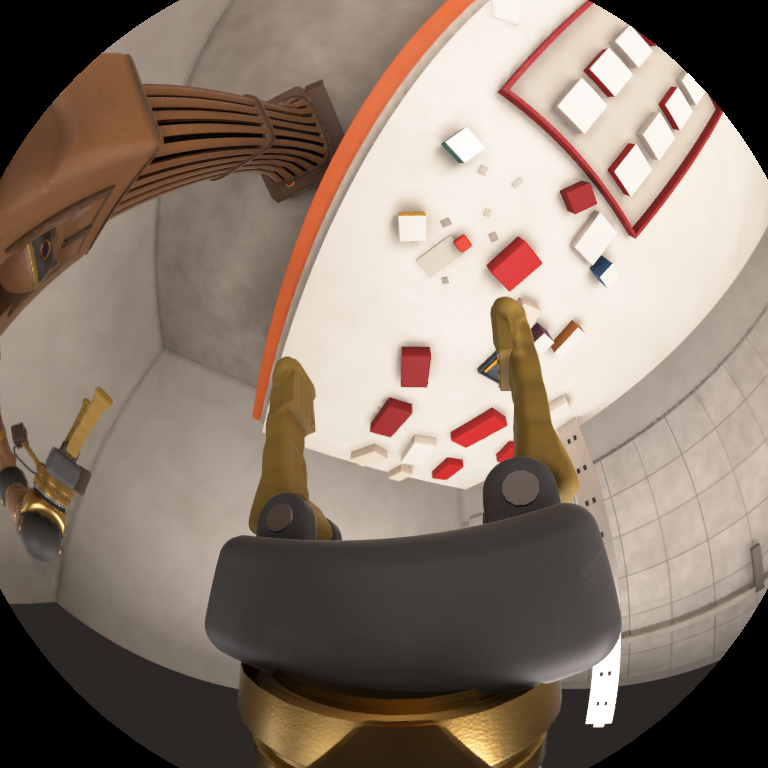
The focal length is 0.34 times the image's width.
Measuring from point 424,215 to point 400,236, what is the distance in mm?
71

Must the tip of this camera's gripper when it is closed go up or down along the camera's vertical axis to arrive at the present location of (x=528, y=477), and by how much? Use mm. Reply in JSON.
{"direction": "down", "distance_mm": 40}

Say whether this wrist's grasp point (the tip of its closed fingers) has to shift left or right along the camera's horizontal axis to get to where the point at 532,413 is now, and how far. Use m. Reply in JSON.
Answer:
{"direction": "right", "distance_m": 0.037}

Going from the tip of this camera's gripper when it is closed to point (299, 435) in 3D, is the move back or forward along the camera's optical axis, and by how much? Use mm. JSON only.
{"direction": "back", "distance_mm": 25}

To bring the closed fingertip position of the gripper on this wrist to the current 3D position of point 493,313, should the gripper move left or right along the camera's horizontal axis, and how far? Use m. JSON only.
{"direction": "right", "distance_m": 0.045}

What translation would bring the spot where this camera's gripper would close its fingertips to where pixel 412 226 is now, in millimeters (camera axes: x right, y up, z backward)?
(55, 314, -349)

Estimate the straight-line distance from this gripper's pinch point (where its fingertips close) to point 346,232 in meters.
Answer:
0.550

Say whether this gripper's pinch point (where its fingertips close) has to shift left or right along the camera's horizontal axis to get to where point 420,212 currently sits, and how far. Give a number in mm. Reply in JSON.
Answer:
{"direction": "right", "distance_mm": 75}

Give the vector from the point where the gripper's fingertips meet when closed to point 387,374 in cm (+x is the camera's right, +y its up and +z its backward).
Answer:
(0.7, 1.4, -76.9)

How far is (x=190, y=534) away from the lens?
1316mm

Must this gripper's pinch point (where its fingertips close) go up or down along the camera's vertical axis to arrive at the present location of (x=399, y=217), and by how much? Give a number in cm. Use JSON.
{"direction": "up", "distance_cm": 32.8}

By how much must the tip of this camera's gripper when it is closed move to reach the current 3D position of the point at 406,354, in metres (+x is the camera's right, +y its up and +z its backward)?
(0.062, 0.069, -0.643)

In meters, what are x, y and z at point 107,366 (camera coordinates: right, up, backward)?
(-2.039, 0.129, -1.155)

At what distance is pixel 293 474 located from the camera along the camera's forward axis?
87 mm

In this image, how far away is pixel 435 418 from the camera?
1080 millimetres

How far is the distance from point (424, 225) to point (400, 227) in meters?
0.051

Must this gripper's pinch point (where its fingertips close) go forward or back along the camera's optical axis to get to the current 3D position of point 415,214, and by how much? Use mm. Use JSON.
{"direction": "forward", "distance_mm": 339}

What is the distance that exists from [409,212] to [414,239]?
0.227ft

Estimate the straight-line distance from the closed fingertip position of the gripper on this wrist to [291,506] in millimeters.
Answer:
93

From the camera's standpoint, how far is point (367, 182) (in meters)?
0.459
